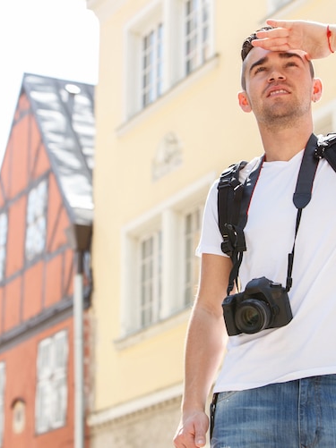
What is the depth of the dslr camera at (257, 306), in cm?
325.6
